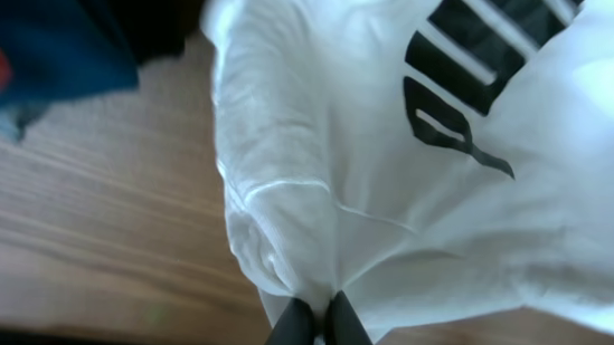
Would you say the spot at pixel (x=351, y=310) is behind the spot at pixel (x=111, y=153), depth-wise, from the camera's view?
No
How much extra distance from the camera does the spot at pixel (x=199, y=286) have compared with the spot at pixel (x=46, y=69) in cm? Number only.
20.5
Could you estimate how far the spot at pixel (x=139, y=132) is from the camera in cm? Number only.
24.6
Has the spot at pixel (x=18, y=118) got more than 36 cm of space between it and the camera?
No
